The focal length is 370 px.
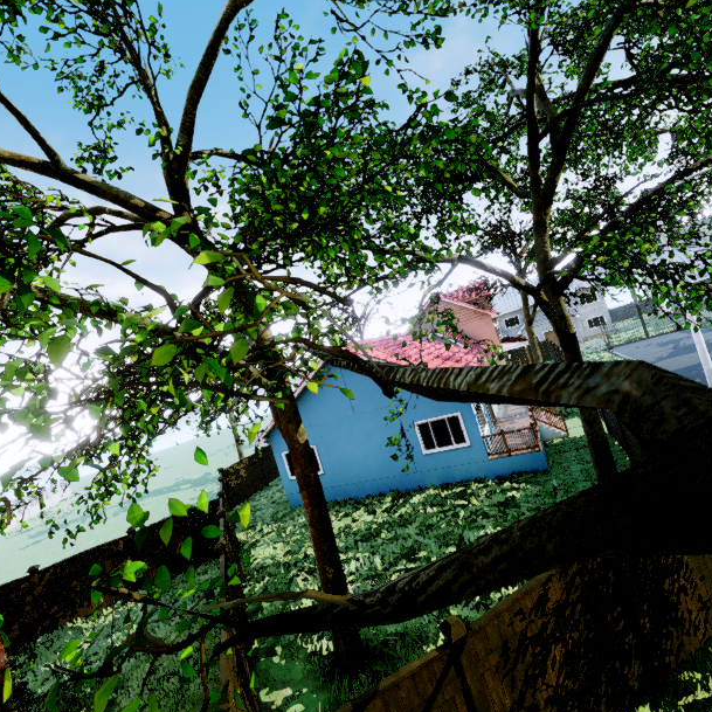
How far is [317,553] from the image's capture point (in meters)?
7.62

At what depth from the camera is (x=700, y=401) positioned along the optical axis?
0.70 m

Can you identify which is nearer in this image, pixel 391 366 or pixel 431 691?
pixel 391 366

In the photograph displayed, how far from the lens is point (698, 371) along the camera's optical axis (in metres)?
20.7

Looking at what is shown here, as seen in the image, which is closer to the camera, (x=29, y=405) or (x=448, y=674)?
(x=29, y=405)

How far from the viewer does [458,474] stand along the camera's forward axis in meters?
15.2

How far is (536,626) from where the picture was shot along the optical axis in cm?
504

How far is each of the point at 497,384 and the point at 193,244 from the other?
6.01 ft

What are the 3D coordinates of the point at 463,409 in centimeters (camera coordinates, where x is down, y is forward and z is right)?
(215, 1489, 431)

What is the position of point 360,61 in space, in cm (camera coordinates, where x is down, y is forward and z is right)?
(-577, 728, 10)

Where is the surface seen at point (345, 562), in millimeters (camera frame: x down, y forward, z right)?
(6775, 12310, -327)

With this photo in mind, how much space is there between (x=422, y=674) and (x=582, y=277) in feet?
23.2

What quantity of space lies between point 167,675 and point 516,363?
3599 centimetres

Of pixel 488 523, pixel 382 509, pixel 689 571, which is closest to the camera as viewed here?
pixel 689 571

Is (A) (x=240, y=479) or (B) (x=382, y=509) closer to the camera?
(B) (x=382, y=509)

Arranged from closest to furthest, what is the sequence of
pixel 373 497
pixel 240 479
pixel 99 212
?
1. pixel 99 212
2. pixel 373 497
3. pixel 240 479

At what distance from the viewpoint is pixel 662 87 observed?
784 centimetres

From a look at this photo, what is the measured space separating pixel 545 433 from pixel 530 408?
1853 millimetres

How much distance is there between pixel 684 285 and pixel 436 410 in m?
9.65

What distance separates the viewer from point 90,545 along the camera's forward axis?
79.5 ft

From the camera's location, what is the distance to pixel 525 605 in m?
5.04

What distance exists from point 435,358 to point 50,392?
54.5 ft

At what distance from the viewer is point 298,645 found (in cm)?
881
